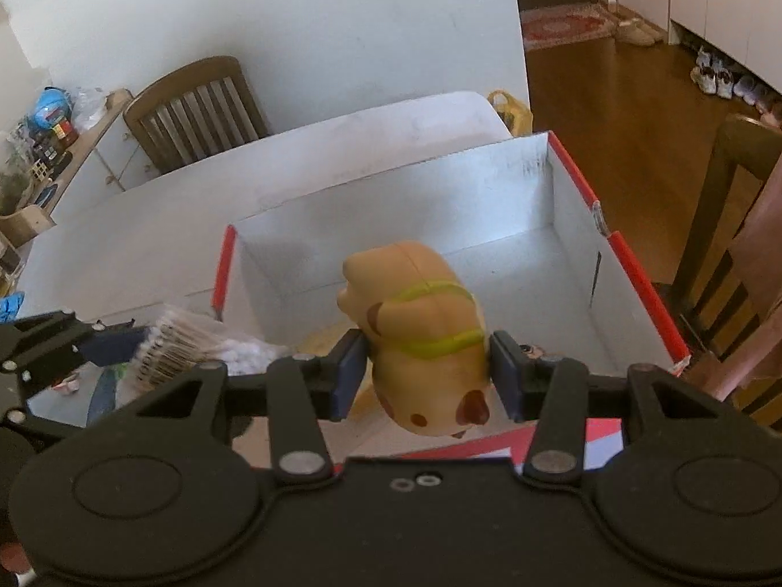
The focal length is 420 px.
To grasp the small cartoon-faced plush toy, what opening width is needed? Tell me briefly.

3.5cm wide.

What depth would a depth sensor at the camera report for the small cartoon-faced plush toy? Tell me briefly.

11.2cm, roughly.

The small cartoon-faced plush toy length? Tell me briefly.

6.0cm or so.

